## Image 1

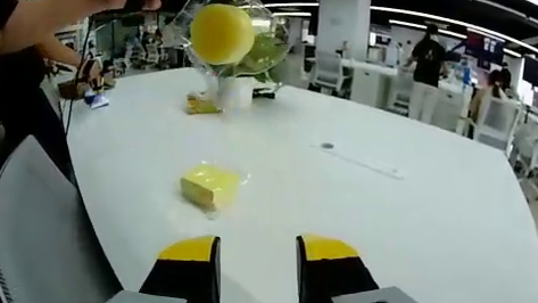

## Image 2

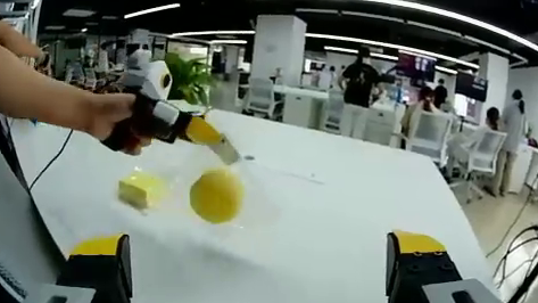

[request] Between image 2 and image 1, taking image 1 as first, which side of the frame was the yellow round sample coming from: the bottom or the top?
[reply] the top
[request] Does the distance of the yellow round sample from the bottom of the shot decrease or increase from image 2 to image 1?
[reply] increase
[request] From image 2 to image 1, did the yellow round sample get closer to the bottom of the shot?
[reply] no
